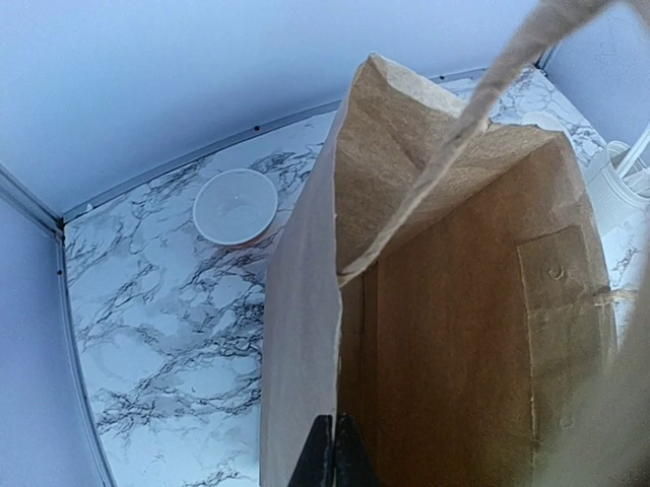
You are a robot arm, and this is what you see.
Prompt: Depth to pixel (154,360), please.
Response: approx. 41 cm

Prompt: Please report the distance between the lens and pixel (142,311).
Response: approx. 43 cm

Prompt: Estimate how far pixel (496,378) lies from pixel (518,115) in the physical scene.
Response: approx. 62 cm

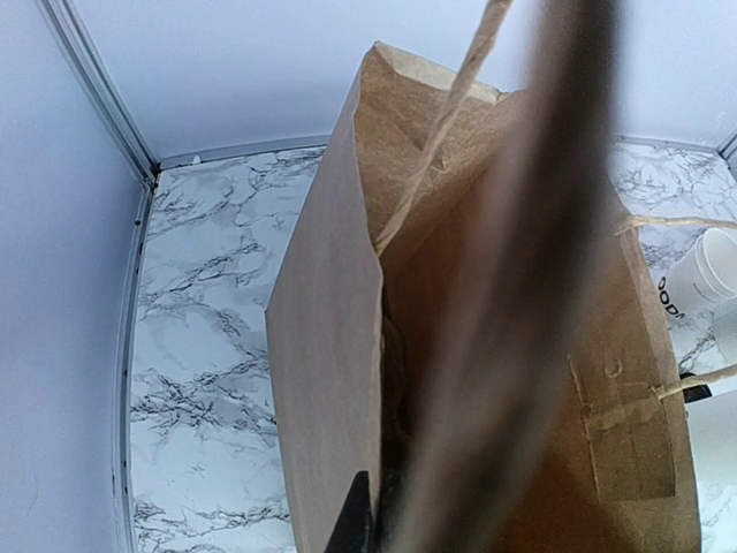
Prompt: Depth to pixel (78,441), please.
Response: approx. 33 cm

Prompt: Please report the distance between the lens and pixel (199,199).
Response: approx. 50 cm

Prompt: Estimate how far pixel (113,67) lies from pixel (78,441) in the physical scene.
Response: approx. 47 cm

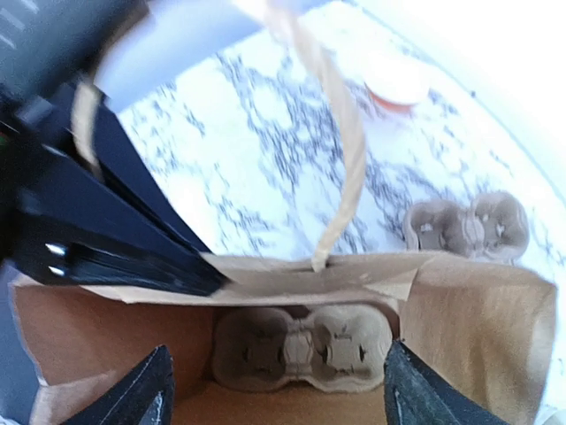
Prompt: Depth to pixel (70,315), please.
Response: approx. 15 cm

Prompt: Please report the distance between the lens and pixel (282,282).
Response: approx. 11 cm

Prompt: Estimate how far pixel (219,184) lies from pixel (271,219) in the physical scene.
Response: approx. 10 cm

